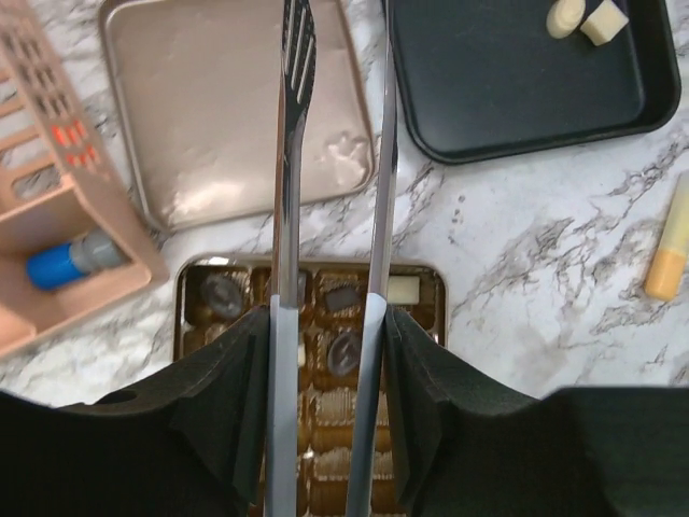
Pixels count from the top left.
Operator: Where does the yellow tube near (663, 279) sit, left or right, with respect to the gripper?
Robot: right
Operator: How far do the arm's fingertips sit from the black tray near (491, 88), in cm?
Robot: 29.7 centimeters
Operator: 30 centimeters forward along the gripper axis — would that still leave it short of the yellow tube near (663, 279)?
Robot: no
